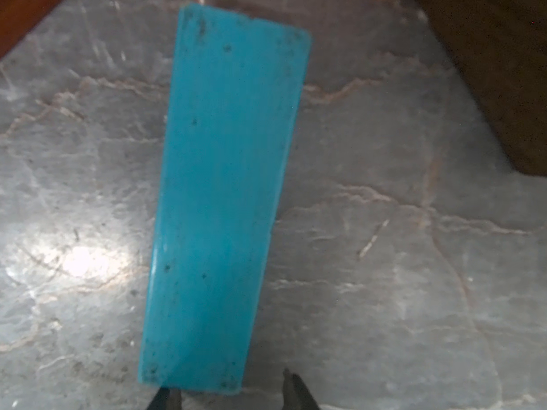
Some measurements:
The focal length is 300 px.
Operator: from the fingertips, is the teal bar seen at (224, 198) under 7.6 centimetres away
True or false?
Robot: true
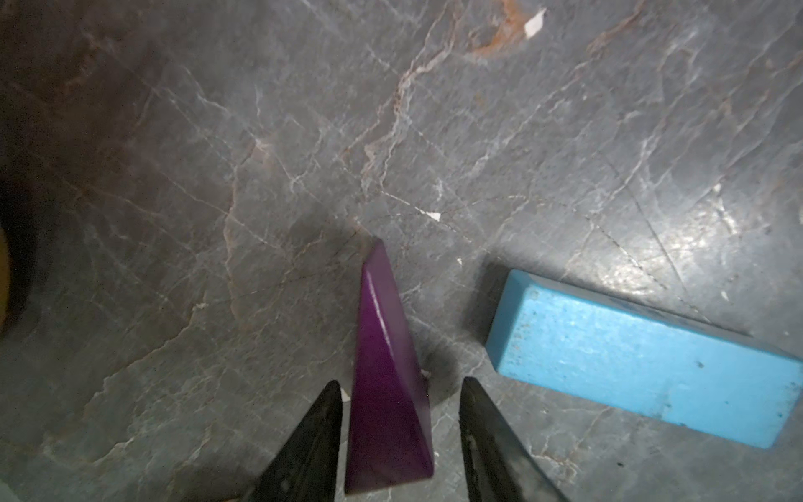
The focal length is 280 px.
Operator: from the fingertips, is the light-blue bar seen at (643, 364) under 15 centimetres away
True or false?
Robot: true
